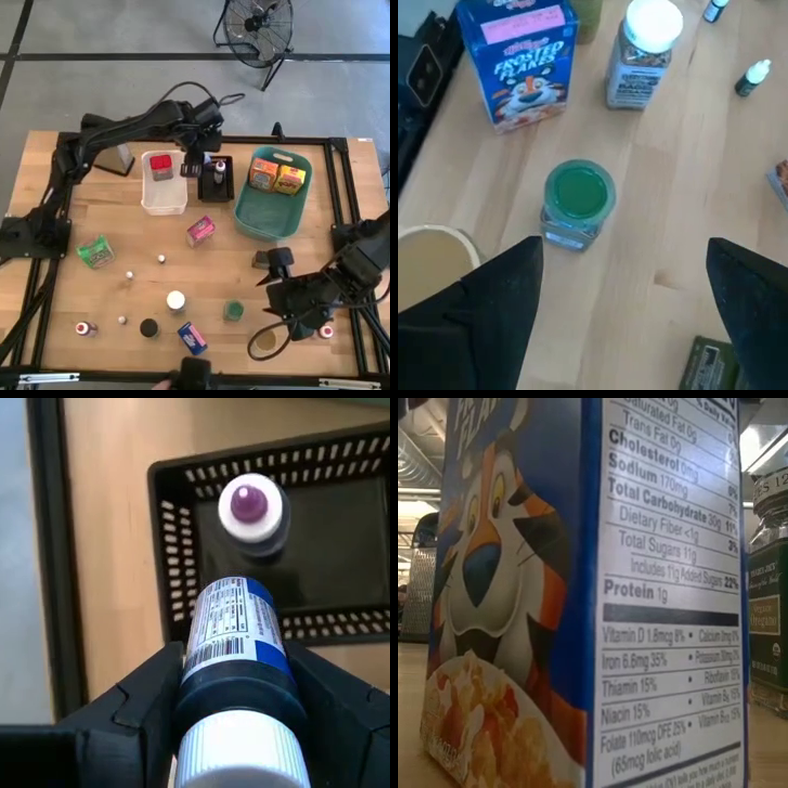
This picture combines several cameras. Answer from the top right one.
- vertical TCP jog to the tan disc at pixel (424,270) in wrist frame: Down: 1.9 inches.
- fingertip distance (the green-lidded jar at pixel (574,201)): 4.3 inches.
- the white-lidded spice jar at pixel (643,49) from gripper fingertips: 8.3 inches.
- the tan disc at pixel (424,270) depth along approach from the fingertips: 2.6 inches.
